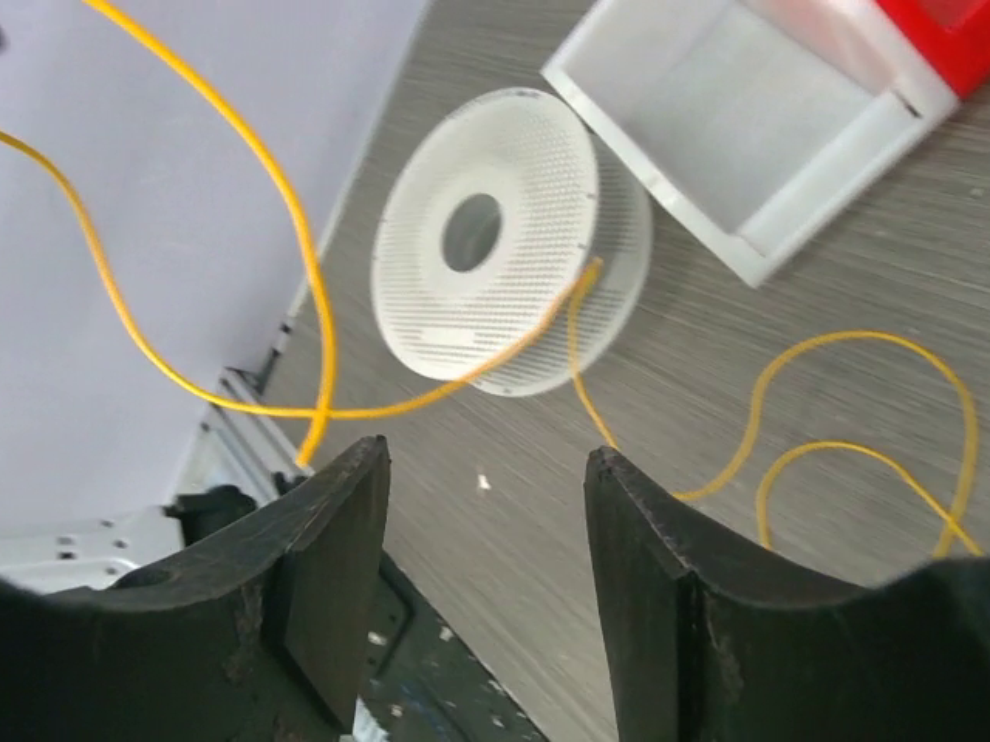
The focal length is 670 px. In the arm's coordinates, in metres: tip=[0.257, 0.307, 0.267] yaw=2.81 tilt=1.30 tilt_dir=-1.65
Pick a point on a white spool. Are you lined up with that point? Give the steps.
White spool: at (517, 201)
Spot straight below the gripper: (828, 540)
Error right in the image: about -0.130 m
Error up in the image: about 0.211 m
Image right, in the arm's axes = (cos(yaw), sin(yaw)) = (cos(2.81), sin(2.81)) = (-0.946, 0.326)
Image up, in the arm's axes = (-sin(yaw), cos(yaw)) = (-0.326, -0.946)
Move = error right * image right + error up * image up = -0.130 * (-0.946, 0.326) + 0.211 * (-0.326, -0.946) = (0.054, -0.242) m
Goal = tip + move = (0.257, 0.307) + (0.054, -0.242) = (0.311, 0.065) m
Length of the move = sqrt(0.054^2 + (-0.242)^2) = 0.248 m
Lined up (within 0.02 m)? 0.248 >= 0.02, so no
